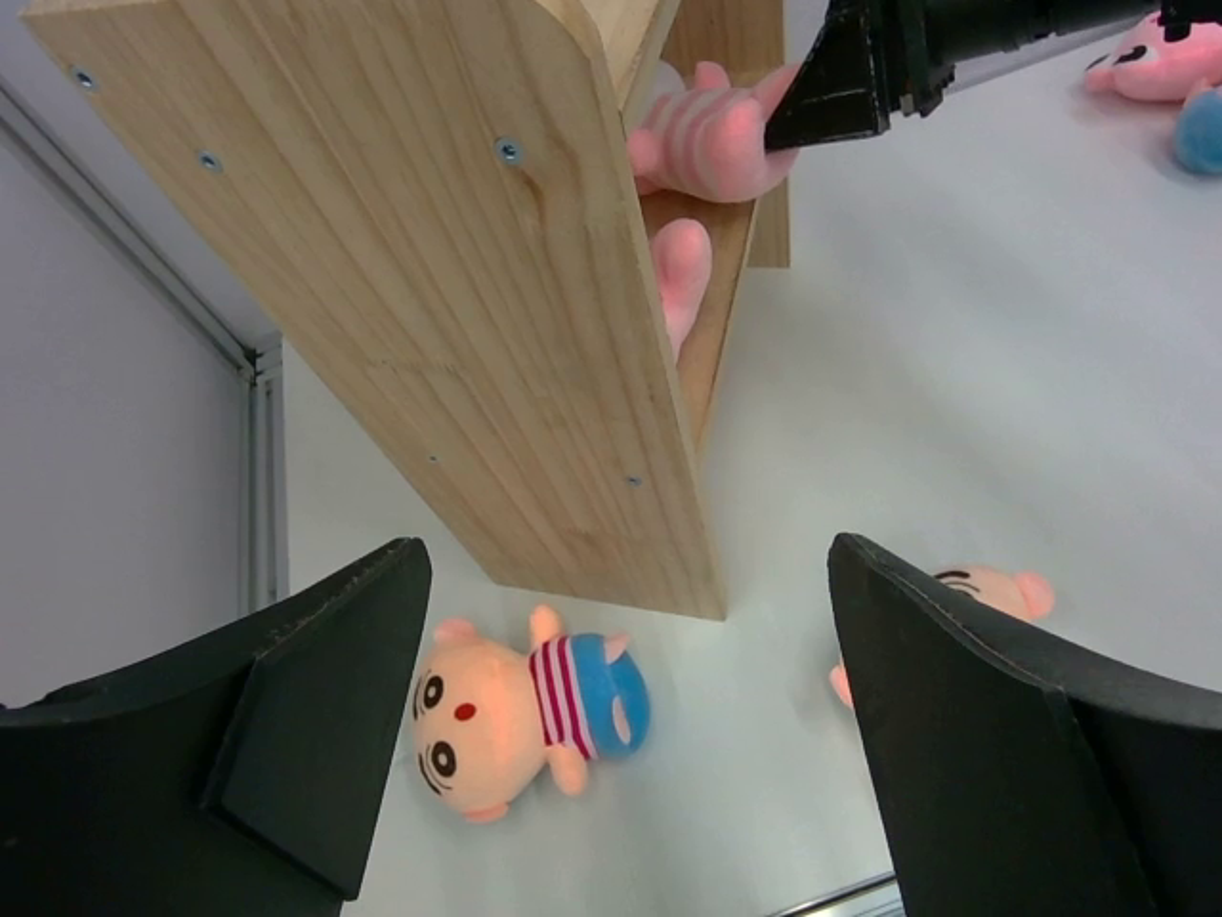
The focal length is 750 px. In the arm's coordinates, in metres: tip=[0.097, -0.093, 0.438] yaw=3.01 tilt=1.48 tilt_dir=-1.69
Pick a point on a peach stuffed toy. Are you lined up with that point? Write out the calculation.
Peach stuffed toy: pixel (499, 715)
Where the gripper would land, going straight down: (764, 850)
Error right in the picture ~ -0.160 m
Error up in the picture ~ 0.073 m
Picture right, in the arm's axes = (cos(yaw), sin(yaw)) = (cos(3.01), sin(3.01)) = (-0.991, 0.131)
Picture up, in the arm's axes = (-sin(yaw), cos(yaw)) = (-0.131, -0.991)
Move = error right * picture right + error up * picture up = -0.160 * (-0.991, 0.131) + 0.073 * (-0.131, -0.991) = (0.149, -0.093) m
Target = tip + move = (0.097, -0.093) + (0.149, -0.093) = (0.246, -0.186) m
Distance to move = sqrt(0.149**2 + (-0.093)**2) = 0.176 m
Lined up (within 0.02 m)? 0.176 >= 0.02, so no
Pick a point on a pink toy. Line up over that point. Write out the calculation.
Pink toy: pixel (1024, 597)
Where the gripper would land, going straight down: (764, 850)
Error right in the picture ~ 0.183 m
Error up in the picture ~ 0.130 m
Picture right, in the arm's axes = (cos(yaw), sin(yaw)) = (cos(3.01), sin(3.01)) = (-0.991, 0.131)
Picture up, in the arm's axes = (-sin(yaw), cos(yaw)) = (-0.131, -0.991)
Move = error right * picture right + error up * picture up = 0.183 * (-0.991, 0.131) + 0.130 * (-0.131, -0.991) = (-0.198, -0.105) m
Target = tip + move = (0.097, -0.093) + (-0.198, -0.105) = (-0.101, -0.198) m
Distance to move = sqrt((-0.198)**2 + (-0.105)**2) = 0.224 m
Already lined up (within 0.02 m)? 0.224 >= 0.02, so no
